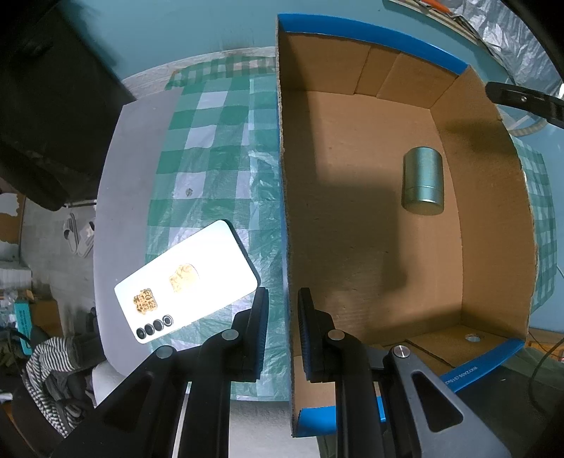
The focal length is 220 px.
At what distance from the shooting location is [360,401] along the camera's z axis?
0.044 m

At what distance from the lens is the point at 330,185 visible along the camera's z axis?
0.670 ft

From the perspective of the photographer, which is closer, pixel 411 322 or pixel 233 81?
pixel 411 322

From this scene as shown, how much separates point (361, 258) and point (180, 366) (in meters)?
0.177

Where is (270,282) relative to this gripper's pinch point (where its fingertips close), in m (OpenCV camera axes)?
(-0.009, 0.007, 0.065)

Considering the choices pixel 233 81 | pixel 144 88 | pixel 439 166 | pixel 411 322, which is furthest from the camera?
pixel 144 88

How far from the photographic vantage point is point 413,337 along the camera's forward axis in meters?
0.185

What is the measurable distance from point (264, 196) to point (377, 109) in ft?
0.598

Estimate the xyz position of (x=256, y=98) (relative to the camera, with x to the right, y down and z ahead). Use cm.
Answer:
(-2.8, -16.6, 21.8)

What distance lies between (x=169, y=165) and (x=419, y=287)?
0.305m

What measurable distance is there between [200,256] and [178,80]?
0.787 meters

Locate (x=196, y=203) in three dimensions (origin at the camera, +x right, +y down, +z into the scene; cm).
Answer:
(-8.5, -3.4, 20.4)

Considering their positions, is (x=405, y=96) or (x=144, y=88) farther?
(x=144, y=88)

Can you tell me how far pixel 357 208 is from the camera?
20.2 centimetres

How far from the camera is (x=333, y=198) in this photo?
7.98 inches

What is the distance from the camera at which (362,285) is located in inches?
7.60

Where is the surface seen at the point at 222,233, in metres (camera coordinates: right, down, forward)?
(-0.054, -0.003, 0.197)

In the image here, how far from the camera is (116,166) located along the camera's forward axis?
0.212 meters

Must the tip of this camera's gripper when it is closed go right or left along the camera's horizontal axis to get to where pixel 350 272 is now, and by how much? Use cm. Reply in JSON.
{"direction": "right", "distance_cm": 6.7}

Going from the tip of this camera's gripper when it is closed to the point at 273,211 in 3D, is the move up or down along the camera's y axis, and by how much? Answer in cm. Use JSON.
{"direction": "up", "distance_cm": 5.9}

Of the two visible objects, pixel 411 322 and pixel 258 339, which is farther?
pixel 411 322

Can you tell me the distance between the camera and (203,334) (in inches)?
7.39

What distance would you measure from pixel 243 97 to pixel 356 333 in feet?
0.951

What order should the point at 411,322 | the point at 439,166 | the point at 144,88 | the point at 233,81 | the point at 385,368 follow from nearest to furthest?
the point at 385,368 < the point at 439,166 < the point at 411,322 < the point at 233,81 < the point at 144,88

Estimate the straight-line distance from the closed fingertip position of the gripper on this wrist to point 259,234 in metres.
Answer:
0.081

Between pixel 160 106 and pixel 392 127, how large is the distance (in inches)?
11.89

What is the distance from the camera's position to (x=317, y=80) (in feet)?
0.650
